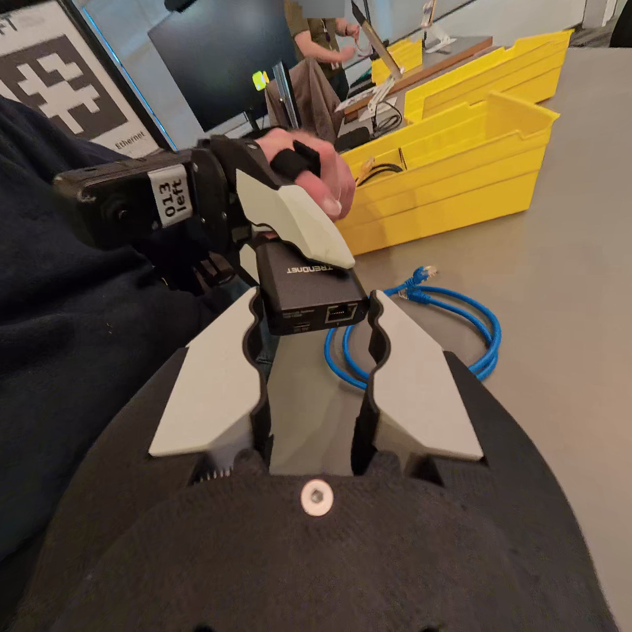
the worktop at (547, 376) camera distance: 20.3 cm
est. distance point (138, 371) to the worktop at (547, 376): 35.6 cm
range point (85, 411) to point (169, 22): 424.8 cm
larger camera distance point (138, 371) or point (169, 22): point (169, 22)
